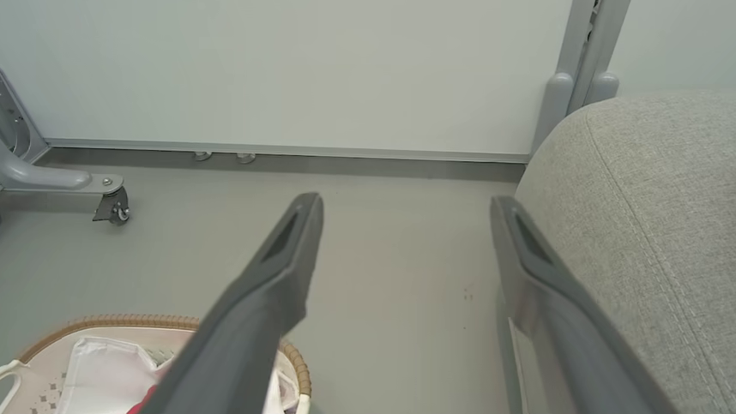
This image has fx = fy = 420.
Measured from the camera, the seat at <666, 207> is two hundred seventy millimetres away.
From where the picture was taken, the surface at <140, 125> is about seven hundred eighty-six millimetres away.
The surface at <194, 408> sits sixty-four millimetres from the camera.
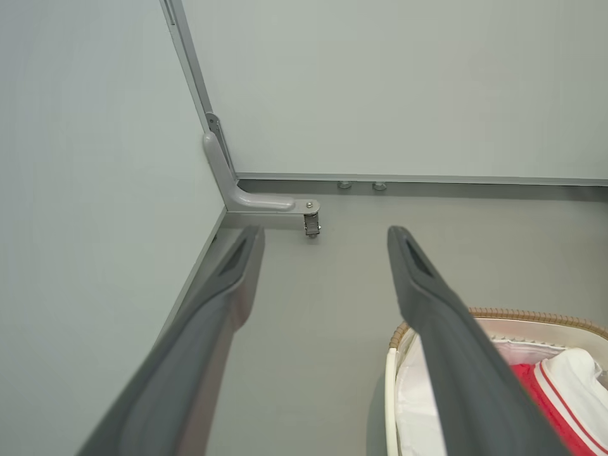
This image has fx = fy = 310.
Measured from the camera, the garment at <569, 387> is three hundred thirty-one millimetres away.
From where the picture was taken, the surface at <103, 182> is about three hundred sixty-three millimetres away.
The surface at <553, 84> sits five hundred forty-two millimetres from the camera.
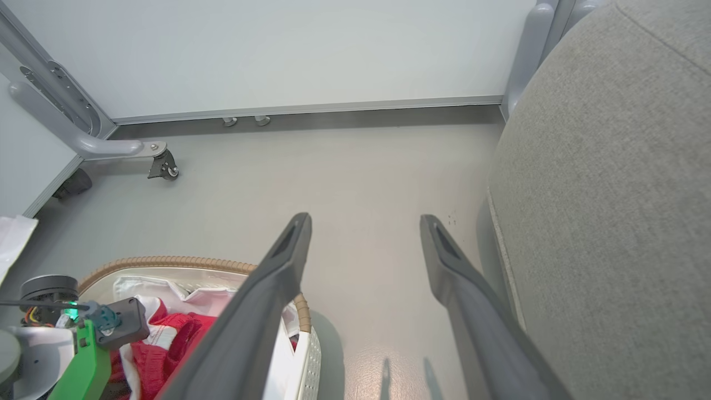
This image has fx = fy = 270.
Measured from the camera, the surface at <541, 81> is two hundred forty-four millimetres away.
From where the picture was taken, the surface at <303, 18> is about four hundred sixty millimetres away.
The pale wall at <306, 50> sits five hundred three millimetres from the camera.
